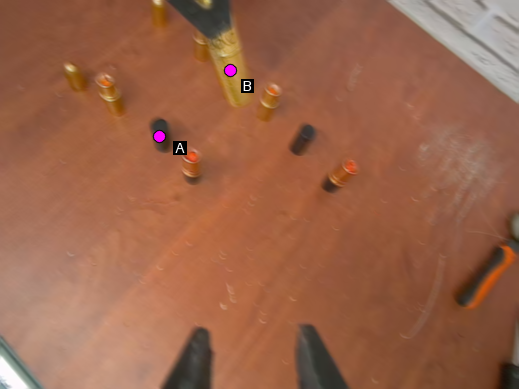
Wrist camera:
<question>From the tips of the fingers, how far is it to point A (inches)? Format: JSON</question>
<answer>{"estimate_in": 11.9}</answer>
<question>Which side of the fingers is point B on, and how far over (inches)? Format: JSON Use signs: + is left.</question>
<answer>{"left_in": 0.7}</answer>
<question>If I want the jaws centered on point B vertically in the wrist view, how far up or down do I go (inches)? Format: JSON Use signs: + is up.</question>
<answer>{"up_in": 2.1}</answer>
